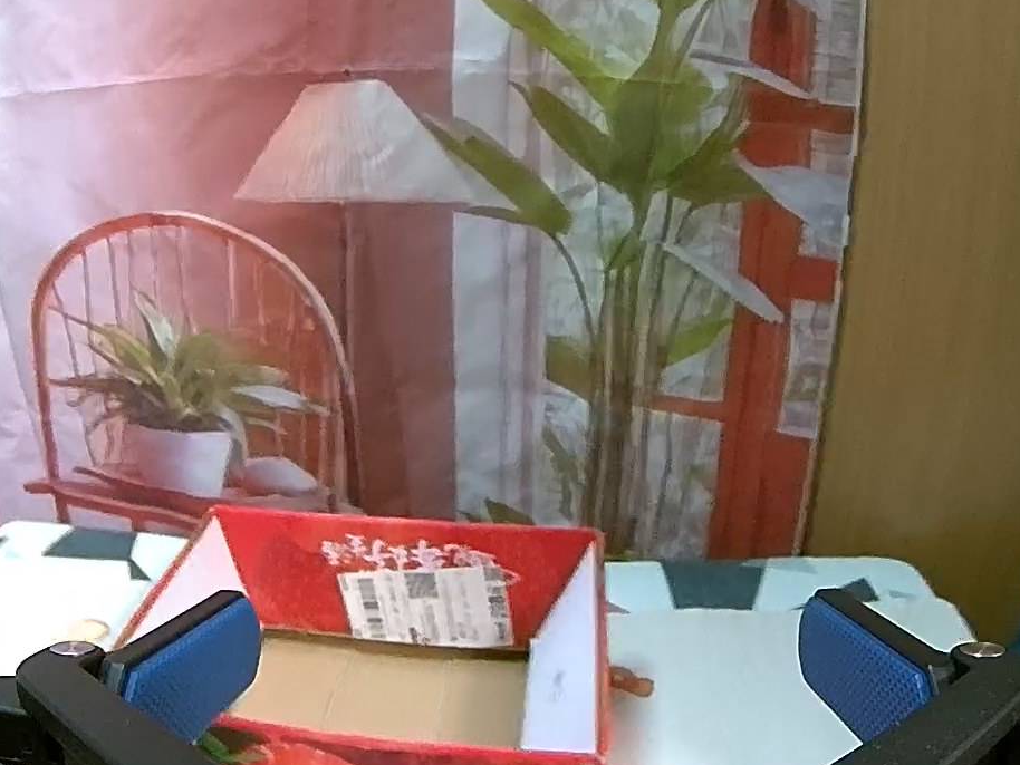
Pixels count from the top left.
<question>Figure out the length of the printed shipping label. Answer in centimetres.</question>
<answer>Maybe 13.2 centimetres.</answer>
